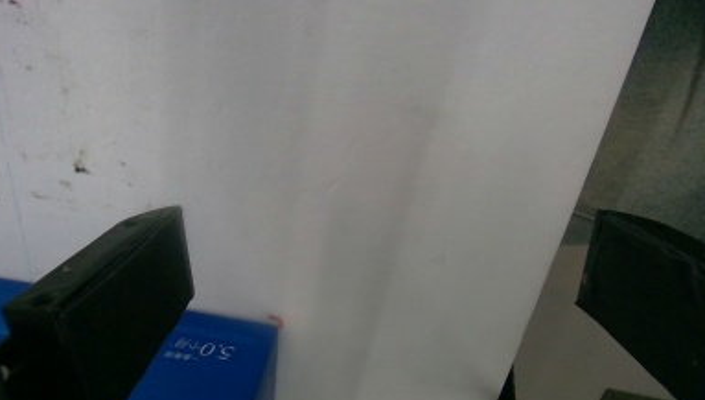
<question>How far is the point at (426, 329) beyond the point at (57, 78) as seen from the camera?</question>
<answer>0.044 m</answer>
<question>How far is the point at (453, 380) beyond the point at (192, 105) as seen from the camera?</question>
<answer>0.056 m</answer>
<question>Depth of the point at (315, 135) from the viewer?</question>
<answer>0.197 m</answer>
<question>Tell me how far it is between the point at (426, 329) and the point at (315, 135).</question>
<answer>0.130 m</answer>
